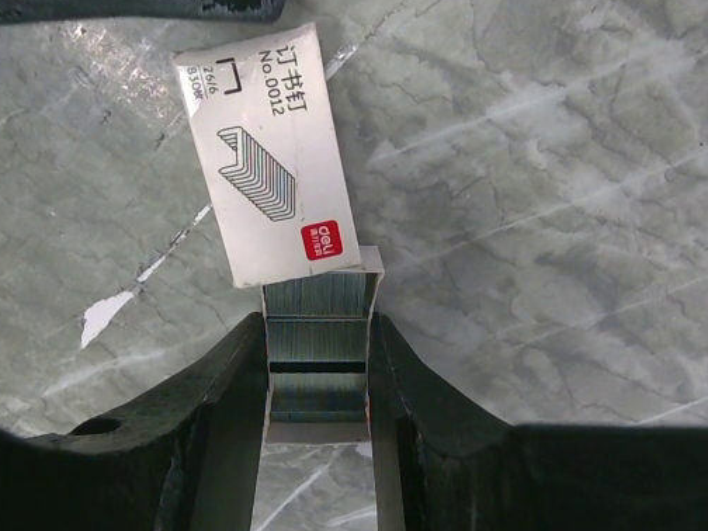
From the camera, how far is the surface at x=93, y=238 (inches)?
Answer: Its depth is about 5.6 in.
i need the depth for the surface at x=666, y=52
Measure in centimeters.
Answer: 12.9 cm or so.
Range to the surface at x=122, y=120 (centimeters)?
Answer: 13.0 cm, roughly.
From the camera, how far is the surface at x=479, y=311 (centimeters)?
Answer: It's about 15.3 cm away.
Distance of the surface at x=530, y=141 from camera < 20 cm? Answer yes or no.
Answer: yes
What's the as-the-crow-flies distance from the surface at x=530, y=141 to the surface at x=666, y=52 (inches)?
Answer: I'd say 1.4 in.
